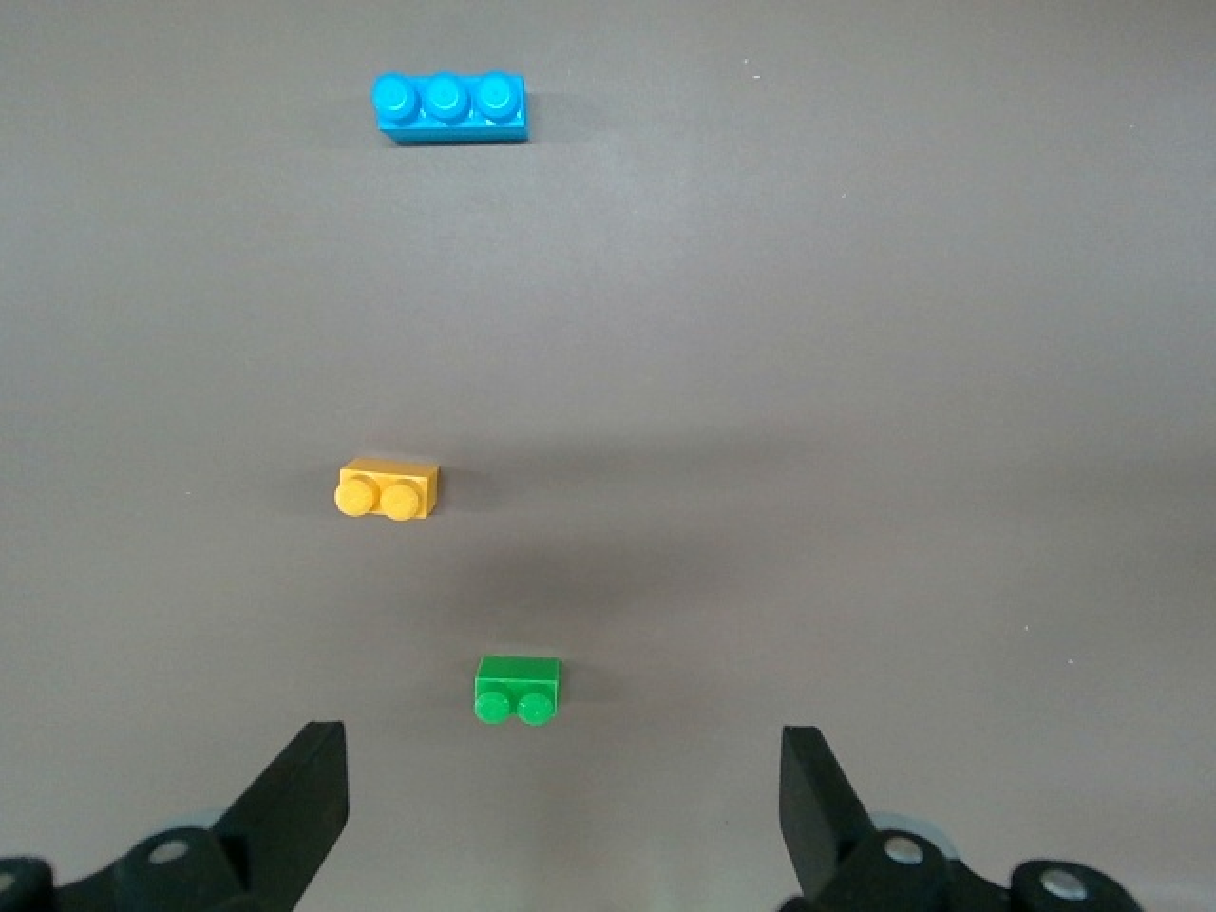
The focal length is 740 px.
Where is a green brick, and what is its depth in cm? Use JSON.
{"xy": [517, 684], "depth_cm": 56.1}
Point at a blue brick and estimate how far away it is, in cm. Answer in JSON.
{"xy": [445, 105], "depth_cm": 45.9}
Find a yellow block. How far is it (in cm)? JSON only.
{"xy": [373, 485], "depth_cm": 51.8}
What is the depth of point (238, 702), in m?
0.596
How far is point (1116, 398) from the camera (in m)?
0.567
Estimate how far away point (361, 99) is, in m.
0.498
